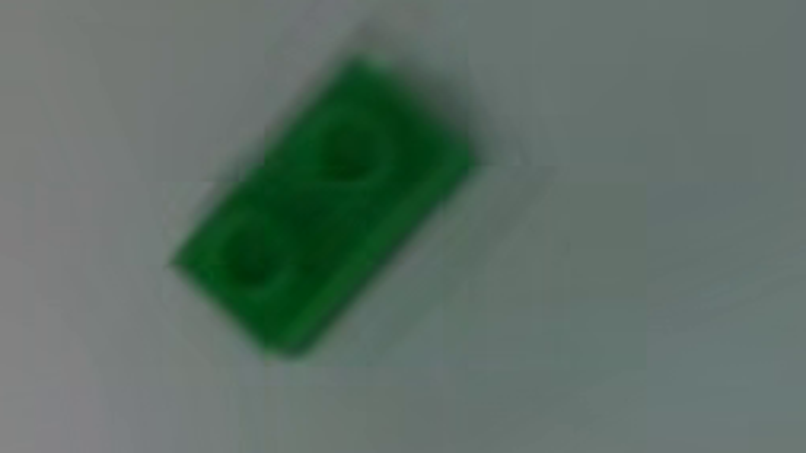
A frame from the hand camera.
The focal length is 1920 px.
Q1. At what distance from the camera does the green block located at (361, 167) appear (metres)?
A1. Estimated at 0.220 metres.

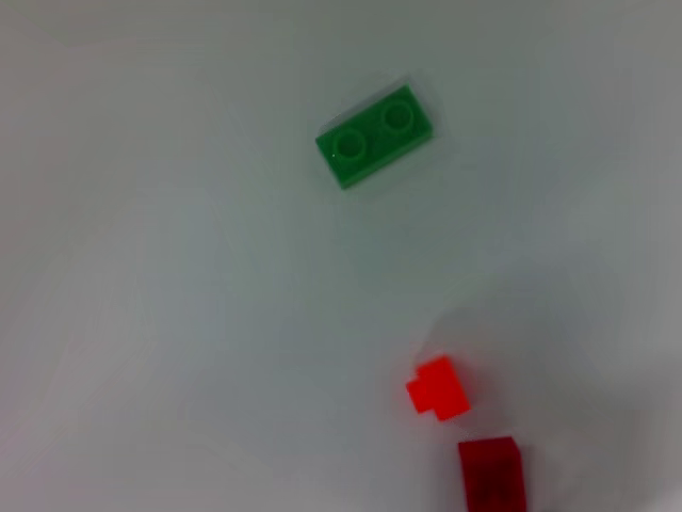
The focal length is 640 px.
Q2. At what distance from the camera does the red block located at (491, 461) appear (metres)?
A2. Estimated at 0.184 metres.

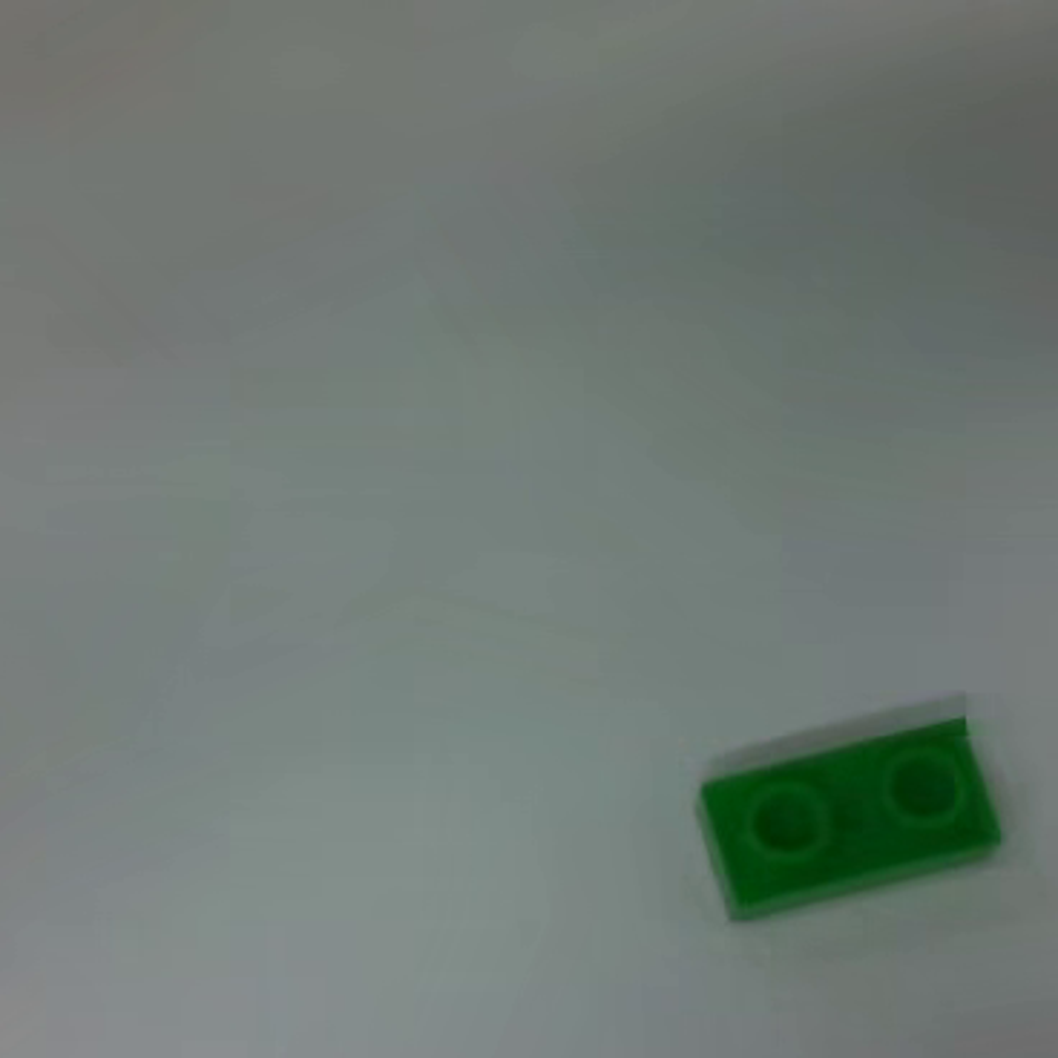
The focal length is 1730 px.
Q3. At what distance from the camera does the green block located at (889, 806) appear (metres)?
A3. Estimated at 0.213 metres.

